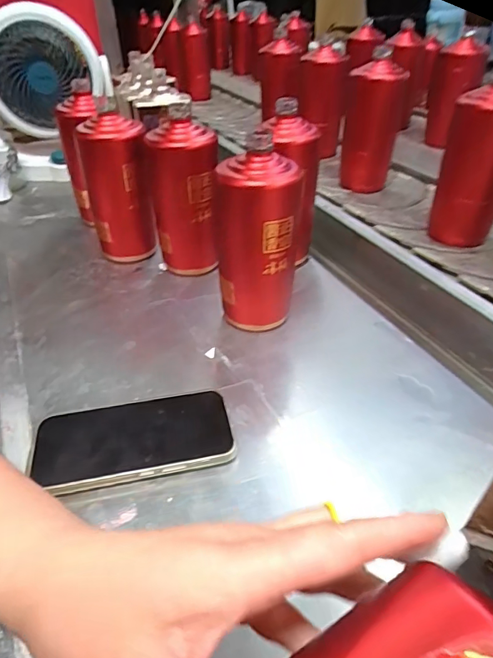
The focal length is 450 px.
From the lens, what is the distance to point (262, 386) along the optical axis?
0.42 meters

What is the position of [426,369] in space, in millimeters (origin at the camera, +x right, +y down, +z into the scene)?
(180, 41, 445)

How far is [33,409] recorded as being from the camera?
0.39 m

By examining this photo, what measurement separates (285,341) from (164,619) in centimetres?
35.7

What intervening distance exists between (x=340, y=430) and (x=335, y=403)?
3.0 cm

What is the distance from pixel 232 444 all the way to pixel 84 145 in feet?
1.30

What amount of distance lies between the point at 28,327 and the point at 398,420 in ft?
1.30

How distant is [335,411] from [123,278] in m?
0.33

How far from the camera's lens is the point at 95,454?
1.132 ft

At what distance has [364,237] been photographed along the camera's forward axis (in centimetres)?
59.6

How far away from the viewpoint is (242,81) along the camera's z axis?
1.43m

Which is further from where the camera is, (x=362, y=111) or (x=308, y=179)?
(x=362, y=111)

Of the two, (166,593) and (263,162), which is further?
(263,162)

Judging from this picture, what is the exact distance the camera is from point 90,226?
70.0 centimetres

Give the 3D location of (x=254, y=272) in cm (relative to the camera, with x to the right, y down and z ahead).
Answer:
(0.8, -5.6, 44.2)

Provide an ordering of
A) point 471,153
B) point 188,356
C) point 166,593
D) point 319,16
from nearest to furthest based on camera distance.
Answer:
point 166,593
point 188,356
point 471,153
point 319,16

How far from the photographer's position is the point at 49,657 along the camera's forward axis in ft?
0.47

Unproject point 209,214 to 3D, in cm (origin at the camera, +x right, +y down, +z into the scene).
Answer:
(-4.5, -13.8, 54.1)

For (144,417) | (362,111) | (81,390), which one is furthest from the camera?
(362,111)

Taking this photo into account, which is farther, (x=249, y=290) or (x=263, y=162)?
(x=249, y=290)

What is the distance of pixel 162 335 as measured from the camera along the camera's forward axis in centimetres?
49.2

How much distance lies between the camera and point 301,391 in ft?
1.39

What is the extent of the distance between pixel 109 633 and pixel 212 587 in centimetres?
3.4
